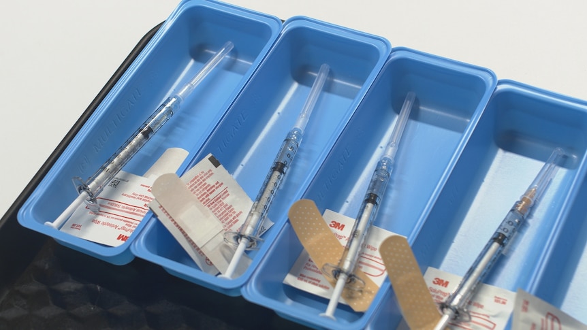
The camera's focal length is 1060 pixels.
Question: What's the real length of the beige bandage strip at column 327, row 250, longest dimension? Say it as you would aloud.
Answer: Seven centimetres.

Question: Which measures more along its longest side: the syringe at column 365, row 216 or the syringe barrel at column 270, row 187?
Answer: The syringe.

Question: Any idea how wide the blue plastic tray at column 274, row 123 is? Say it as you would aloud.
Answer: Seven centimetres.

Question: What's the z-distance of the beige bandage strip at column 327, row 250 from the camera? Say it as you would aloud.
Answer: Fifty-eight centimetres.

